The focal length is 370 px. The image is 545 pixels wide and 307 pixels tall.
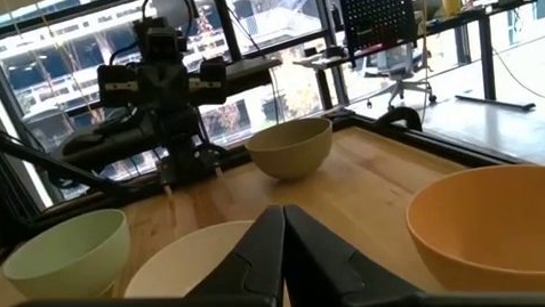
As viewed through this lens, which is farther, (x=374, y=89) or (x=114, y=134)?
(x=374, y=89)

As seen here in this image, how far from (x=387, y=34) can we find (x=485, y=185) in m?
2.46

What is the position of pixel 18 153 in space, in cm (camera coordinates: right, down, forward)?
(-48.9, 0.0, 68.0)

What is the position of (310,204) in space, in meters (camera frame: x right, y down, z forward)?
(0.054, 0.075, 0.544)

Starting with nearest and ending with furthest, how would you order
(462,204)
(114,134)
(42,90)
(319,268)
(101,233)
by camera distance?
(319,268) → (462,204) → (101,233) → (114,134) → (42,90)

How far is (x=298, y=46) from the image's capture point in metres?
3.67

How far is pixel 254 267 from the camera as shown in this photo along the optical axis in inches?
2.65

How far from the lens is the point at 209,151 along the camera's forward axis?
2.623ft

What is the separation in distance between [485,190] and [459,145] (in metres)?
0.22

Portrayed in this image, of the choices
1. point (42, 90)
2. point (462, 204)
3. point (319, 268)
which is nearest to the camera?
point (319, 268)

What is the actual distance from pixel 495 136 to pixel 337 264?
125.36 inches

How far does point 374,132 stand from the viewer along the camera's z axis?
758 mm

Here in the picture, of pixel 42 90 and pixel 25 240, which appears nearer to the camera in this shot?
pixel 25 240

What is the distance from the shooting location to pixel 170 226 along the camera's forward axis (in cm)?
60.2

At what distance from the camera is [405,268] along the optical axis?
36.5 centimetres

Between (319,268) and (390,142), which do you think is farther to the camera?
(390,142)

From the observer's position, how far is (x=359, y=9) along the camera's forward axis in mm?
2516

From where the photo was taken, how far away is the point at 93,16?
3.21m

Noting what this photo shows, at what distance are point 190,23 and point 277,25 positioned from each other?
10.445 feet

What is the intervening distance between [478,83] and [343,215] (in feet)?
12.89

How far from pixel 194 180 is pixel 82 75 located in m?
3.07

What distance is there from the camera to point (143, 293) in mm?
354

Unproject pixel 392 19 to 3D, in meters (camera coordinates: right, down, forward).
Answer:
(0.814, -0.911, 2.577)
